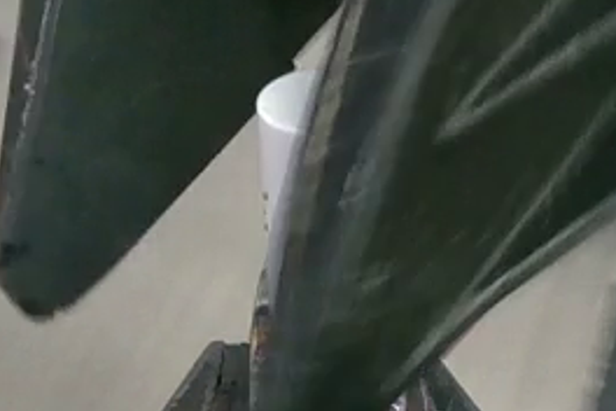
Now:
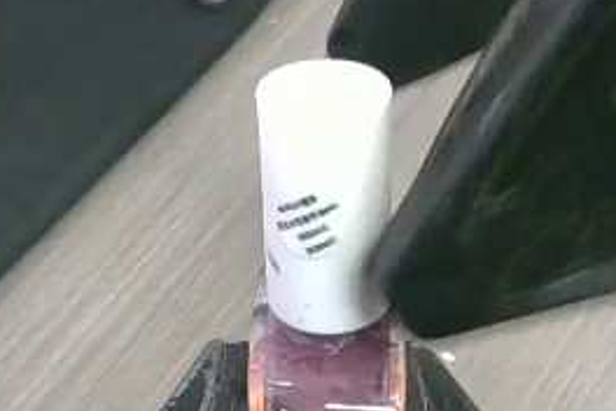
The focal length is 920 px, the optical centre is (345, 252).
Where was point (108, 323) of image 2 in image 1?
out of view
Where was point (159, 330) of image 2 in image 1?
out of view
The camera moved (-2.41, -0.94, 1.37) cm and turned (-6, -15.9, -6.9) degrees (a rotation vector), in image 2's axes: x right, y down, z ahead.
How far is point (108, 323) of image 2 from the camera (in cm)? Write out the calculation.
Same point in image 1: out of view, so can't triangulate
Estimated depth ≈ 41.7 cm
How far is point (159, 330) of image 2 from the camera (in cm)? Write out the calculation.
Same point in image 1: out of view, so can't triangulate
Estimated depth ≈ 41.7 cm
